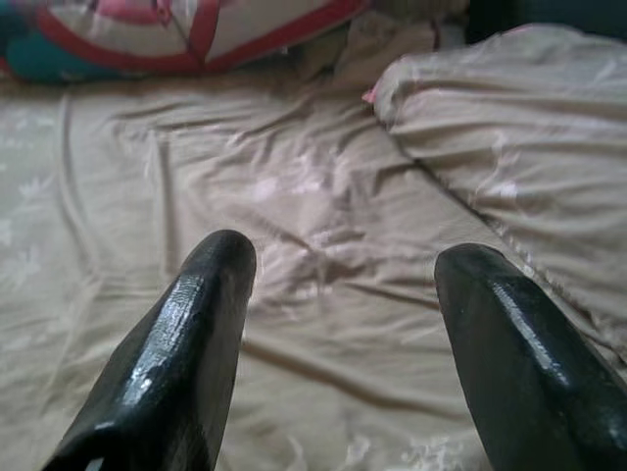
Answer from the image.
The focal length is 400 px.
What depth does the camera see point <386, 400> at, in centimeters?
Approximately 35.4cm.
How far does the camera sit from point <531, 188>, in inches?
Approximately 17.0in.
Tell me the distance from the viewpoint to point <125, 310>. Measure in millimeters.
Approximately 435mm.
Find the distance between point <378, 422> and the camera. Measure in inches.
Approximately 13.4in.
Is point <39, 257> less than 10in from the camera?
No.
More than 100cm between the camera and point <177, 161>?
No.
